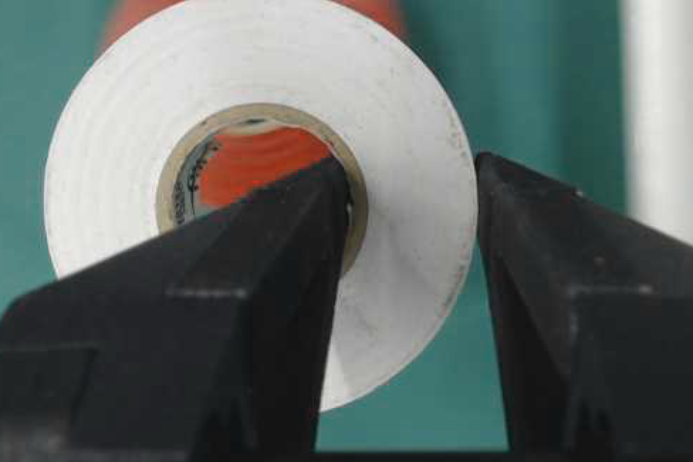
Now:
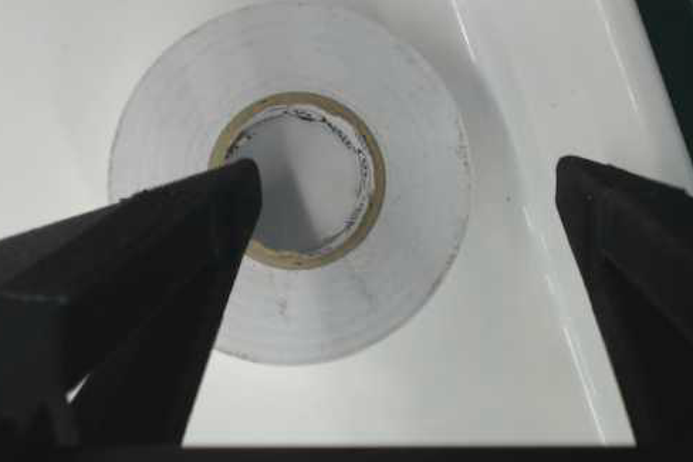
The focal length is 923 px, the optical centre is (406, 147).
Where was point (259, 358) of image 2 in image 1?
out of view
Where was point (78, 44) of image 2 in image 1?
out of view
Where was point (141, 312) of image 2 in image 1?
on the gripper
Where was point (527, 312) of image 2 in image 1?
out of view
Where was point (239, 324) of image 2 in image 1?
out of view
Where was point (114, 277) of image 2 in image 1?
on the gripper
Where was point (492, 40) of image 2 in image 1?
out of view
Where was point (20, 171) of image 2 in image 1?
out of view
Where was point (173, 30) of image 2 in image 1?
out of view
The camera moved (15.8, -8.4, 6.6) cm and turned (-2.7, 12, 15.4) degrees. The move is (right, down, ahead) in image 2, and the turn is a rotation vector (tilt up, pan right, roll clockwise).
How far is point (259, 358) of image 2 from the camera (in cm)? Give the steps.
Same point in image 1: out of view, so can't triangulate
Depth by eye ≈ 18.8 cm
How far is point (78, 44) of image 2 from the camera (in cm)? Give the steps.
Same point in image 1: out of view, so can't triangulate
Depth by eye ≈ 20.9 cm
